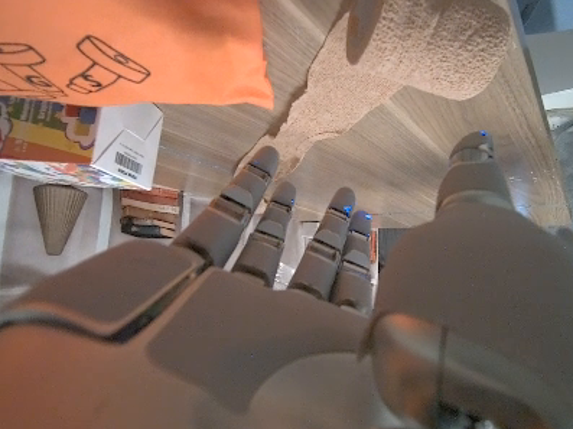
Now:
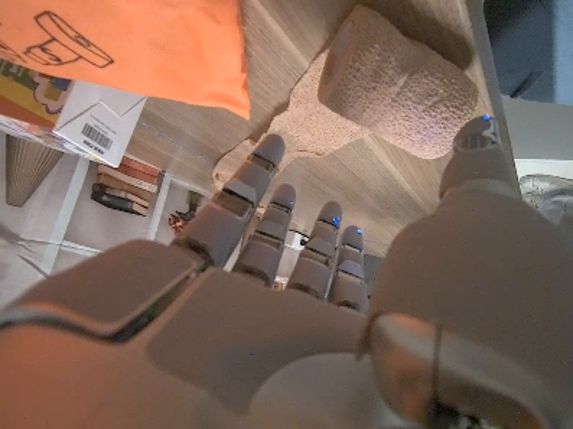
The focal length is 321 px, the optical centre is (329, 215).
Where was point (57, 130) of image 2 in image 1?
[94, 163]
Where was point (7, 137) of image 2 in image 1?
[34, 191]
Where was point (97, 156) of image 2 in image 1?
[131, 182]
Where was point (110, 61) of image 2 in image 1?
[147, 74]
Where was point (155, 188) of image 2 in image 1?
[177, 209]
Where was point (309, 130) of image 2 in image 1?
[328, 109]
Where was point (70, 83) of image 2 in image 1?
[97, 114]
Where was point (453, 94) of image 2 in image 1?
[487, 23]
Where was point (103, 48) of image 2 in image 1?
[140, 61]
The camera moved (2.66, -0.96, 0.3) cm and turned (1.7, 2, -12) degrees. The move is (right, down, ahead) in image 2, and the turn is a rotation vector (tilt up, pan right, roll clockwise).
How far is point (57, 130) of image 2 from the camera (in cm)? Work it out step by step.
Same point in image 1: (94, 163)
Lens distortion: small, but non-square pixels can throw off triangulation
Estimated depth ≈ 26.3 cm
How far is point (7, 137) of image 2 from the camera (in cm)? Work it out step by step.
Same point in image 1: (34, 191)
Lens distortion: small, but non-square pixels can throw off triangulation
Estimated depth ≈ 55.2 cm
